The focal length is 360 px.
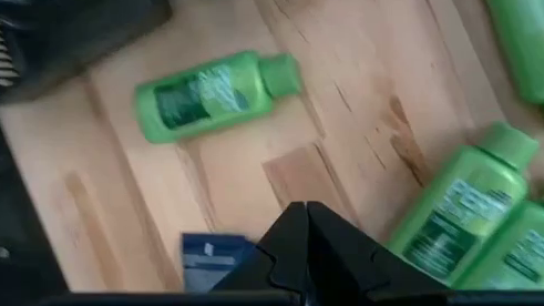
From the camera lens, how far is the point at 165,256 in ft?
0.81

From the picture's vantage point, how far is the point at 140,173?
24.6 centimetres

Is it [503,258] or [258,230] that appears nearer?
[503,258]

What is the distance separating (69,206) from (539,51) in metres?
0.30

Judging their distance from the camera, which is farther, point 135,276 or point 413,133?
point 135,276

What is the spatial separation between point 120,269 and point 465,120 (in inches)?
9.61

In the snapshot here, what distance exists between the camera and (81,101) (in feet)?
0.83

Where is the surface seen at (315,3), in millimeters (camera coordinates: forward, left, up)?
(203, -24, 84)

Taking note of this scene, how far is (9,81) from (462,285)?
30.9 cm

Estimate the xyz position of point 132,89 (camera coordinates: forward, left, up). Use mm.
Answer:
(242, 93, 43)

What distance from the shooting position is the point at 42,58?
0.844 ft

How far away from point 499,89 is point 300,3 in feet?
0.38

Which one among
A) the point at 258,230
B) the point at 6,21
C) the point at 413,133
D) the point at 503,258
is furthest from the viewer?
the point at 6,21

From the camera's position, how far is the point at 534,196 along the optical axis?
181 millimetres

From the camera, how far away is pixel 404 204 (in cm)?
20.1

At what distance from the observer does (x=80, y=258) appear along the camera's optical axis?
267mm

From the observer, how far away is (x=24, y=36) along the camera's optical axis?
0.26 meters

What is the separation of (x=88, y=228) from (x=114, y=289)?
0.05m

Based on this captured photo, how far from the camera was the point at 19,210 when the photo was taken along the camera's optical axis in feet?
0.92

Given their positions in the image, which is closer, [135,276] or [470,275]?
[470,275]

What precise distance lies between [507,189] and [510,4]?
8.3cm

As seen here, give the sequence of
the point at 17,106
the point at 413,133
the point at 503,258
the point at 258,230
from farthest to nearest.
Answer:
the point at 17,106
the point at 258,230
the point at 413,133
the point at 503,258

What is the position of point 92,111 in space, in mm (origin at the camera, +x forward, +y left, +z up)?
(253, 125, 29)
